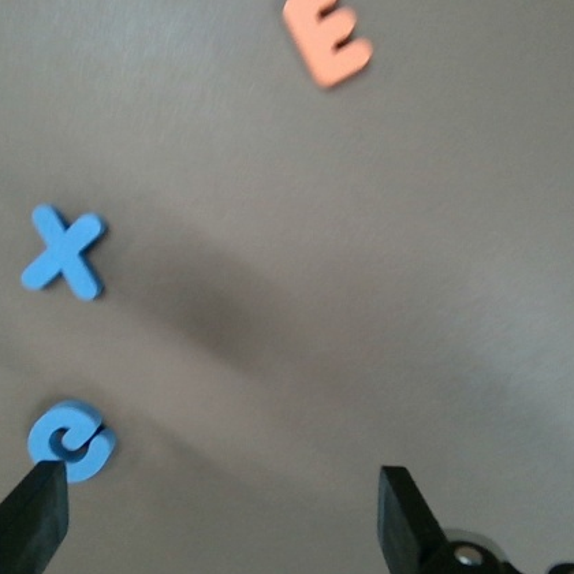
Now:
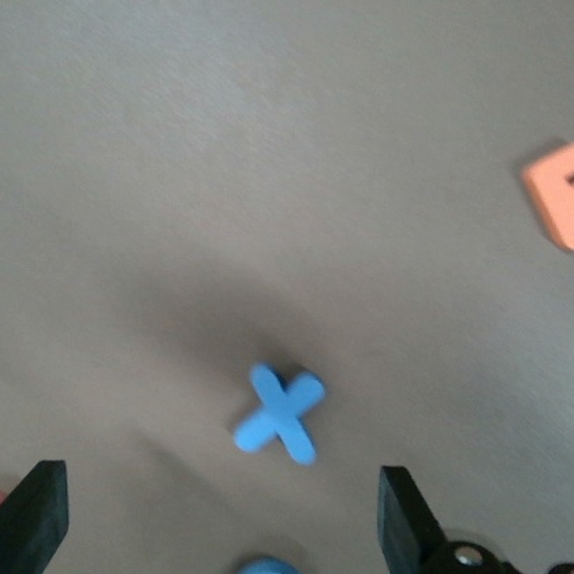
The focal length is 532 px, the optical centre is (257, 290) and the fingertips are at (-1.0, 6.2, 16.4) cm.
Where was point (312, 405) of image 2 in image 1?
[92, 241]
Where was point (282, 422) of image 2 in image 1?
[64, 260]
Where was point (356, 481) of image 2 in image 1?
[141, 317]
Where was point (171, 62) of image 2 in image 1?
out of view
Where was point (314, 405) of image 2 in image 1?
[94, 241]
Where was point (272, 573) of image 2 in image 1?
[67, 408]
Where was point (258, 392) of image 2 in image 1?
[41, 232]
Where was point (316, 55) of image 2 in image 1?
out of view
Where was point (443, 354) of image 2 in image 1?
[217, 191]
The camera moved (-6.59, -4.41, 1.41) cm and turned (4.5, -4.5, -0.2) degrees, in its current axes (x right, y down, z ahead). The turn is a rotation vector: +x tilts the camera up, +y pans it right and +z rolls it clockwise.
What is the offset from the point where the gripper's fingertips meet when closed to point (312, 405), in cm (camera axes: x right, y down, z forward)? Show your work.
Same point in image 1: (92, 241)
Lens distortion: small
With the camera's turn undone = (92, 241) rotated by (-4.5, 4.5, 0.2) degrees = (137, 283)
Disparity in x = 137 - 312 = -175 px
Pixels from centre = 137 - 257 = -120 px
Depth = (focal length * move right - pixels from centre * move ahead) / disparity = (532 * (-6.59) - (-120) * 1.41) / (-175) = (-3505.88 - (-169.2)) / (-175) = -3336.68 / (-175) = 19.1 cm
Right of the camera = (x - centre x) * depth / focal length = (312 - 257) * 19.1 / 532 = 2.0 cm
Down from the camera = (y - centre y) * depth / focal length = (405 - 290) * 19.1 / 532 = 4.1 cm
Offset = (right, down, depth) - fingertips = (2.0, 4.1, 19.1) - (-1.0, 6.2, 16.4) = (3.0, -2.1, 2.7) cm
Would closing now pinch that exact spot? no
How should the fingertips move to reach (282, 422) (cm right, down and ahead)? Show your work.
Same point in image 1: (64, 260)
Lens distortion: small
With the camera's turn undone = (64, 260) rotated by (-4.5, 4.5, 0.2) degrees = (110, 301)
Disparity in x = 110 - 282 = -172 px
Pixels from centre = 110 - 257 = -147 px
Depth = (focal length * move right - pixels from centre * move ahead) / disparity = (532 * (-6.59) - (-147) * 1.41) / (-172) = (-3505.88 - (-207.27)) / (-172) = -3298.61 / (-172) = 19.2 cm
Right of the camera = (x - centre x) * depth / focal length = (282 - 257) * 19.2 / 532 = 0.9 cm
Down from the camera = (y - centre y) * depth / focal length = (422 - 290) * 19.2 / 532 = 4.8 cm
Offset = (right, down, depth) - fingertips = (0.9, 4.8, 19.2) - (-1.0, 6.2, 16.4) = (1.9, -1.4, 2.8) cm
Would closing now pinch that exact spot? no
